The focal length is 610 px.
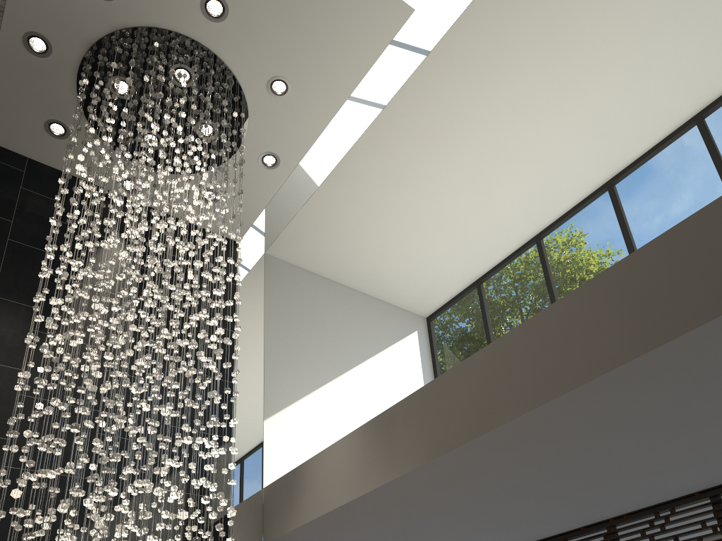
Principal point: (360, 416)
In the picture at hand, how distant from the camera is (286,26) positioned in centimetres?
436

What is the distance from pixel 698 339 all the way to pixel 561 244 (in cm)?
397

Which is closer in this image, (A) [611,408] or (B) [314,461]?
(A) [611,408]

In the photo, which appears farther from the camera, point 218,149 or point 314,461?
point 218,149

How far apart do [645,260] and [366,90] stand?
10.2 ft

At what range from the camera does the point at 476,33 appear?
449cm

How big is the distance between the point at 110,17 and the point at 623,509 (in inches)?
206

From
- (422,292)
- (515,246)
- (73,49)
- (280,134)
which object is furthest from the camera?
(422,292)

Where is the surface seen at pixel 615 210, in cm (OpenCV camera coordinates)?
(239, -193, 572)

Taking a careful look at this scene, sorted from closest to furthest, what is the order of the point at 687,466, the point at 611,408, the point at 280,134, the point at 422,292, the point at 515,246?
1. the point at 611,408
2. the point at 687,466
3. the point at 280,134
4. the point at 515,246
5. the point at 422,292

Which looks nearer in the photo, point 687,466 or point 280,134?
point 687,466

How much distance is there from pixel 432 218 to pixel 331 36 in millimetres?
2096

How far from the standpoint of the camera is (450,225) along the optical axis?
20.5 feet

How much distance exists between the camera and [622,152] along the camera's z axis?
557 cm

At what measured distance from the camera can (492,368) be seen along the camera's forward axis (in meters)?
3.35

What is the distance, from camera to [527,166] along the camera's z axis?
564cm

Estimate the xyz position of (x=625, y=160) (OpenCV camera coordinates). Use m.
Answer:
(2.46, -2.38, 5.65)

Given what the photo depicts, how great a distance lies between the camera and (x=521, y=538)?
547 cm

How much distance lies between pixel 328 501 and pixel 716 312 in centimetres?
279

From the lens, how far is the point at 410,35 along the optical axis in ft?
14.7

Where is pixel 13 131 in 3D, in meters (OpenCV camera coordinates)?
(-2.84, -2.33, 4.97)

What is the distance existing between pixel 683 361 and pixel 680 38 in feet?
11.2

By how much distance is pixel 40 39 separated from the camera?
14.5ft
